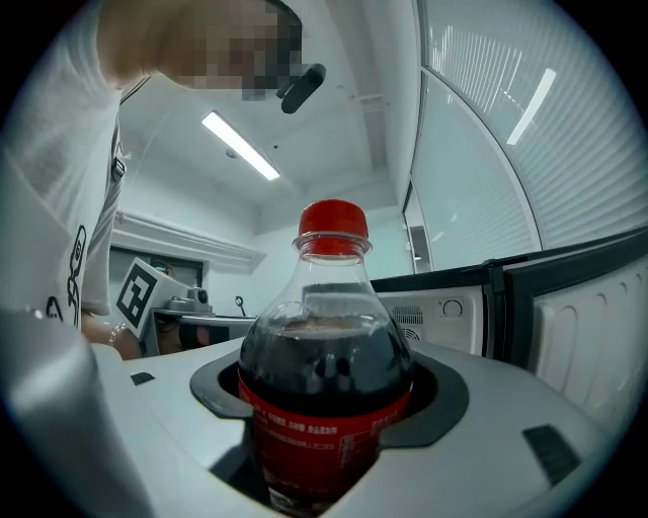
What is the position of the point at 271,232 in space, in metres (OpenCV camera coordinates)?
(-1.097, -0.535, 2.986)

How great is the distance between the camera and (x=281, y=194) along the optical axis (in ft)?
9.737

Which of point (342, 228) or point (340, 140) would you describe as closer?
point (342, 228)

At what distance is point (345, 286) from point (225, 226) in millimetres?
3063

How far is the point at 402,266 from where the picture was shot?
2.091 m

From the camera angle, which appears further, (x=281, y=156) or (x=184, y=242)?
(x=281, y=156)

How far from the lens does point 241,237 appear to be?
2773 millimetres

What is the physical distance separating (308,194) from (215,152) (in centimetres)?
179.0

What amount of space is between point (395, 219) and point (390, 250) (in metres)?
0.523

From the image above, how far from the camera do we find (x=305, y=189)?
2935mm

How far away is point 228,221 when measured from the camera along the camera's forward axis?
2.518 m

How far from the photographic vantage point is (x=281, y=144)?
1.926 m

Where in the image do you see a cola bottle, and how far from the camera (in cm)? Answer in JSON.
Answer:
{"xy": [327, 374], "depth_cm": 5.5}

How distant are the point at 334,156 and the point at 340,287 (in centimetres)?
279.7

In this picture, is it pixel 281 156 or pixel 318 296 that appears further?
pixel 281 156

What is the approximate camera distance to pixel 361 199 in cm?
250.8

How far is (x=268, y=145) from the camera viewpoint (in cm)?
189.5

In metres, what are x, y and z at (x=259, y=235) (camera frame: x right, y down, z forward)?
(-1.406, -0.495, 3.082)
